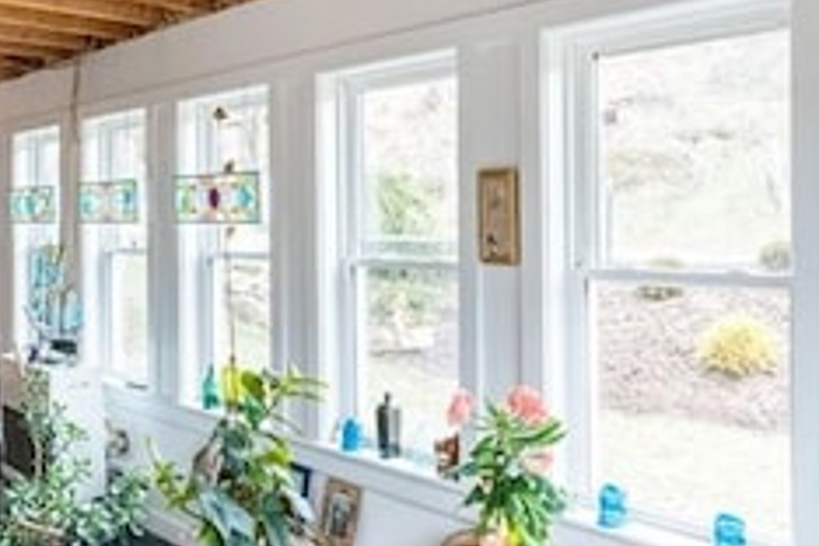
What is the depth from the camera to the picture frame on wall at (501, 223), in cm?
293.8
